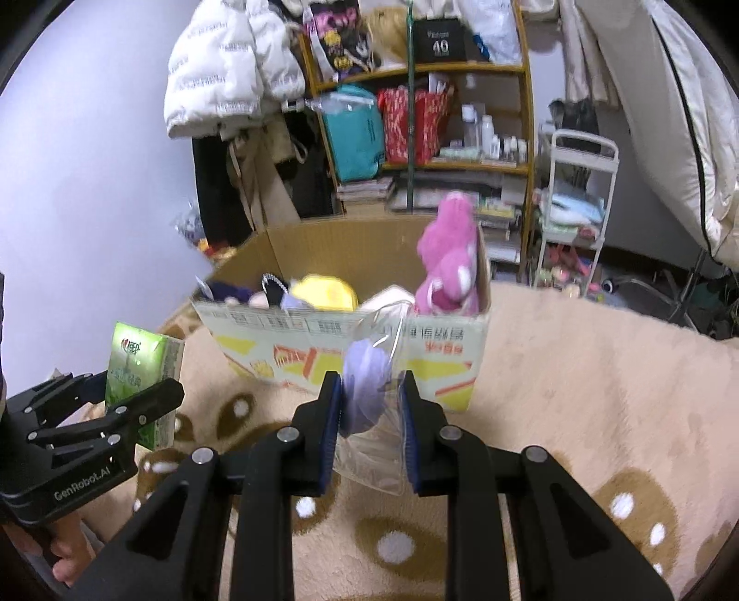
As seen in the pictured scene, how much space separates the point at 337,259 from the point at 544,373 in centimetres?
25.3

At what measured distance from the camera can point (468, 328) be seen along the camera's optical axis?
0.158 meters

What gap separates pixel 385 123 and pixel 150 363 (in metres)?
0.902

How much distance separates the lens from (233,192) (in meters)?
0.902

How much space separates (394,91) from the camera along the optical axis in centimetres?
67.9

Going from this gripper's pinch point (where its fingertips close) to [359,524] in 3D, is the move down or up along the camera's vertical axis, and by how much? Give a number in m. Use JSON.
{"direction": "down", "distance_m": 0.124}

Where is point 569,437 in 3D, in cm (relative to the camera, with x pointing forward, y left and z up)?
(18.0, -17.3, -11.2)

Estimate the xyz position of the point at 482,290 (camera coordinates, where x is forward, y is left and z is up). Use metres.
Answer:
(0.180, -0.077, 0.011)

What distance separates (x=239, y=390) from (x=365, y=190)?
82.0 centimetres

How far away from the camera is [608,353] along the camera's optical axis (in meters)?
0.225

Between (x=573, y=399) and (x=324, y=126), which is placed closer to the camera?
(x=573, y=399)

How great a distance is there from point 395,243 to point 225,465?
26.1cm

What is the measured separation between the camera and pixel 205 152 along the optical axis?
0.769 m

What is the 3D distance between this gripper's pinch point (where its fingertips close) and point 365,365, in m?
0.025

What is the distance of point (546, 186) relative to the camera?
0.717m

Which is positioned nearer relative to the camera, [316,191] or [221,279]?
[221,279]

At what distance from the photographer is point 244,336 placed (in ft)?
0.740

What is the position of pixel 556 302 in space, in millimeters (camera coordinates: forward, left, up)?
(301, -235, 6)

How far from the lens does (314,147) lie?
1.005m

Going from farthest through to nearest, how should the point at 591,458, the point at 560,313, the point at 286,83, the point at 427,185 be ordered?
the point at 427,185 > the point at 286,83 > the point at 560,313 > the point at 591,458

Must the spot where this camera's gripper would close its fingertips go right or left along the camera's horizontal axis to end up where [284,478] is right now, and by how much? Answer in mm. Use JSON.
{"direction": "left", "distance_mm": 23}

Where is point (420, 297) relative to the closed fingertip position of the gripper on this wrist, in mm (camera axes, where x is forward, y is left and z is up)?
(90, -40, 44)

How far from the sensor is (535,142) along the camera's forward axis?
63.4 cm

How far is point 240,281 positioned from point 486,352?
26.7 cm

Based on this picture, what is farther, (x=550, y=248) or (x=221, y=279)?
(x=550, y=248)

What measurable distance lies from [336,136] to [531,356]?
844mm

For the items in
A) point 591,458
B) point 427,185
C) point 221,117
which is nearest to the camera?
point 591,458
